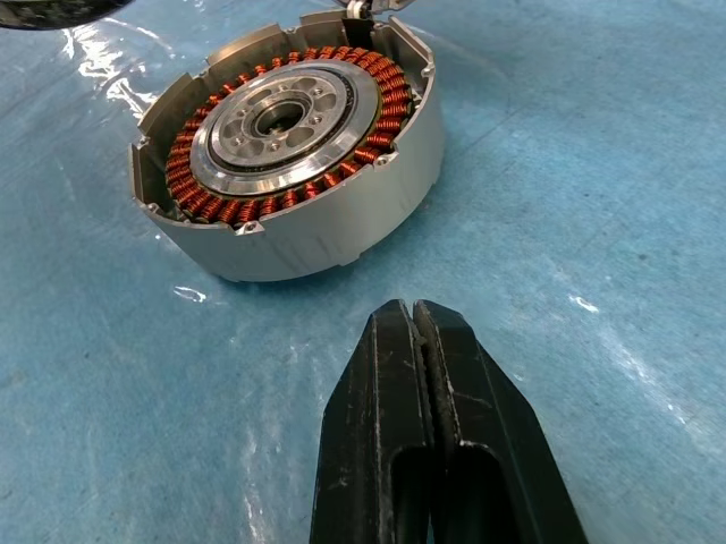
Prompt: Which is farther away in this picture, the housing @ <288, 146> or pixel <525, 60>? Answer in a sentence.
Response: Pixel <525, 60> is the farther one.

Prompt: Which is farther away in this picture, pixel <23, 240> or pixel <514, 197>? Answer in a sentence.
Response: Pixel <23, 240> is the farther one.

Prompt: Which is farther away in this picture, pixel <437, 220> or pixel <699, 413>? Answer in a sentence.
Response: Pixel <437, 220> is the farther one.

